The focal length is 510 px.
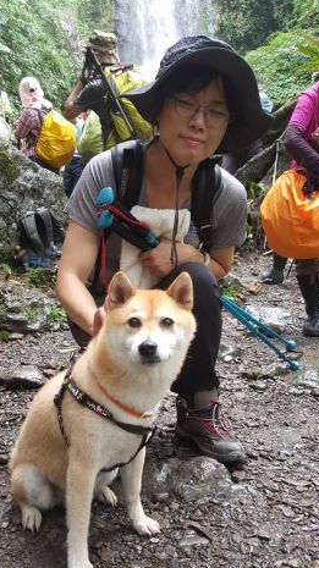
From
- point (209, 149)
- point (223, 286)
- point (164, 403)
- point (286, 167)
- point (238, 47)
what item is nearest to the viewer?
point (209, 149)

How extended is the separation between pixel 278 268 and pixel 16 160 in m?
3.21

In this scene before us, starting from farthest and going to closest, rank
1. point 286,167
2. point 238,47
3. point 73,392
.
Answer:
1. point 238,47
2. point 286,167
3. point 73,392

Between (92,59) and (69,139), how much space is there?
1.80m

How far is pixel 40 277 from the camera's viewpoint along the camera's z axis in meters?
5.06

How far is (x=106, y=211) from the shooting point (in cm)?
219

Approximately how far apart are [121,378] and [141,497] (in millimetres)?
795

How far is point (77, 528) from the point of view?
5.80 ft

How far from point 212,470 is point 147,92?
5.56 feet

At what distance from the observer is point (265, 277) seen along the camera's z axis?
20.2ft

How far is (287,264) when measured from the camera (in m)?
6.74

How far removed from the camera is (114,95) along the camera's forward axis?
4.32m

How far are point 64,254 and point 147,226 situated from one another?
0.39m

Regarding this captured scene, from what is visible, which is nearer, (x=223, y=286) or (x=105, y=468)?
(x=105, y=468)

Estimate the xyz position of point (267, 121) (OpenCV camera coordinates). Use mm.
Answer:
(475, -717, 2267)

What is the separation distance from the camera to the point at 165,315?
5.87 feet

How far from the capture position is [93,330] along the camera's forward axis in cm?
200

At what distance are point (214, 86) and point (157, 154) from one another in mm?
389

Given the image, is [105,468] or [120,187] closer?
[105,468]

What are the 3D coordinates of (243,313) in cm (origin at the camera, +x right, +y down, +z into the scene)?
(50, 17, 299)

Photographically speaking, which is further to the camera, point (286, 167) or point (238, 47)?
point (238, 47)

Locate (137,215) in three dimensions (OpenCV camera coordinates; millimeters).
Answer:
(-98, -304, 2285)

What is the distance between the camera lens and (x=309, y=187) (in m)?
3.80
